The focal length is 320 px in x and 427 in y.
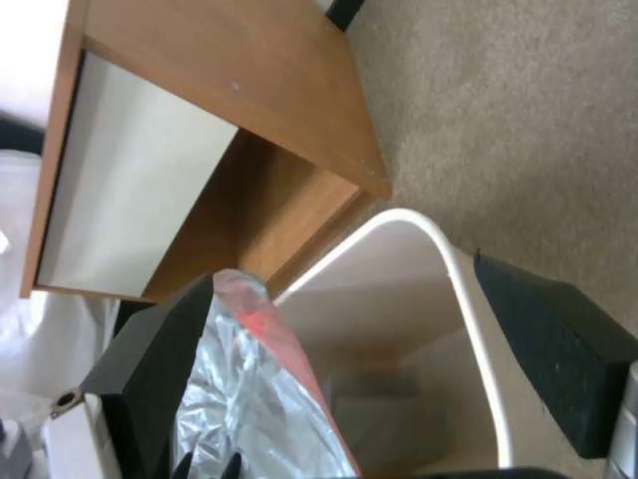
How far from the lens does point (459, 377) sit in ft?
1.34

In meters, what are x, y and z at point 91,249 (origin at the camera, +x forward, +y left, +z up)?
(0.445, 0.317, -0.009)

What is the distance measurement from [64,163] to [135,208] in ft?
0.29

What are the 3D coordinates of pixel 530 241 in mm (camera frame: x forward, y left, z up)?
(378, -250, -1)

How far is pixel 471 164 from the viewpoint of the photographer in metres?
0.45

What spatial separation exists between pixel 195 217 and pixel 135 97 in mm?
434

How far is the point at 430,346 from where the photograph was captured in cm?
44.1

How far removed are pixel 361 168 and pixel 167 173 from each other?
0.27 metres

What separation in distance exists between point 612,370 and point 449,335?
1.241 ft

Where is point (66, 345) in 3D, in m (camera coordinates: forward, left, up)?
(0.541, 0.428, -0.134)

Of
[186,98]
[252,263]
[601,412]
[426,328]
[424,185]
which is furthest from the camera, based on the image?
[252,263]

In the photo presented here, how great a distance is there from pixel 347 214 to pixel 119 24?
0.37 m

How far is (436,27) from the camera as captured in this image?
0.52m

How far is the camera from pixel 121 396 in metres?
0.07

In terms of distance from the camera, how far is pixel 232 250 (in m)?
0.76

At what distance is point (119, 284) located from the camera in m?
0.53

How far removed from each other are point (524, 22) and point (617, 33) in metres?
0.10

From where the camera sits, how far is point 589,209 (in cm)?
34.0

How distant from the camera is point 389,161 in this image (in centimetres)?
55.9

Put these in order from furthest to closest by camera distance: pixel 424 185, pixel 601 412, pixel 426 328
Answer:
1. pixel 424 185
2. pixel 426 328
3. pixel 601 412

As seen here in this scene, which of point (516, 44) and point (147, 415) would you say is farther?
point (516, 44)

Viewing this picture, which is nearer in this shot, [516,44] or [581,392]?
[581,392]

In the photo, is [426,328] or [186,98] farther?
[426,328]
